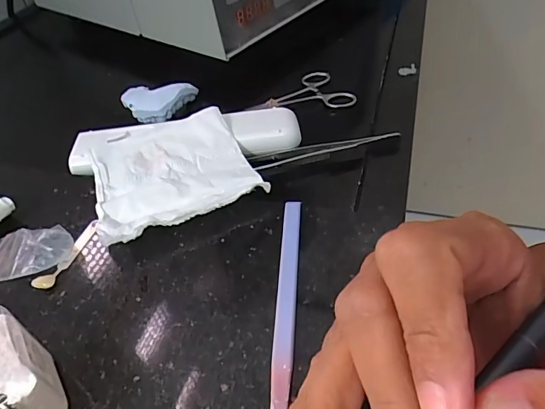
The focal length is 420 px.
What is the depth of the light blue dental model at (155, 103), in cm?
39.0
